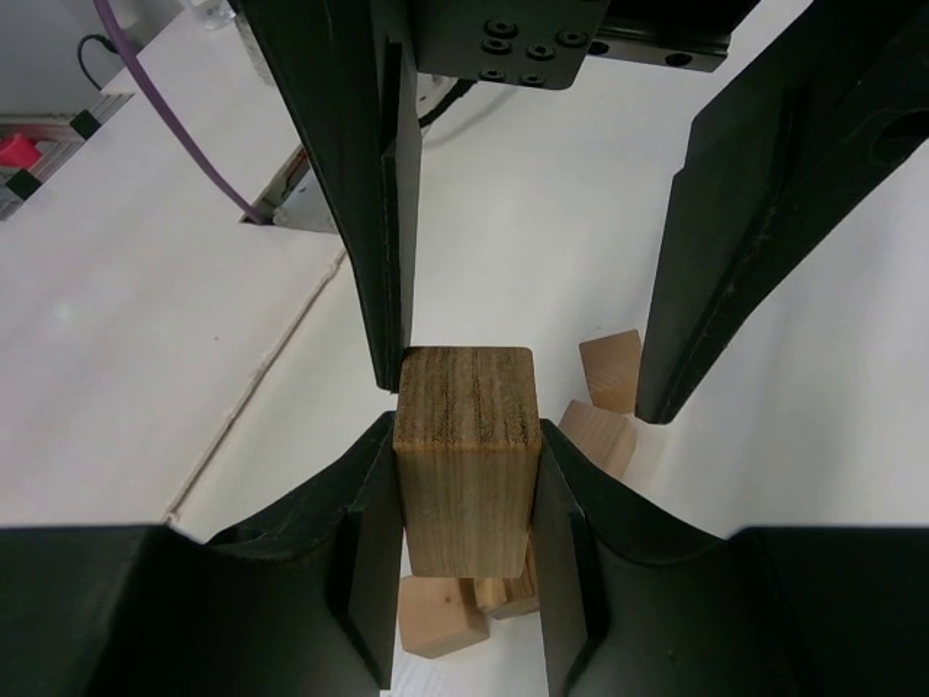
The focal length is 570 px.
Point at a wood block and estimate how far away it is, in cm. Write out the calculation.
Pixel: (466, 427)
Edges: (397, 462), (537, 462)
Apparent size = 537 − 397 = 140 px
Actual size ≈ 2.9 cm
Depth = focal length × actual size / apparent size = 570 × 2.9 / 140 = 11.8 cm
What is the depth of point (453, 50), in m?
0.13
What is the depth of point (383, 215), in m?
0.10
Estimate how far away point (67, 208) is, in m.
0.62
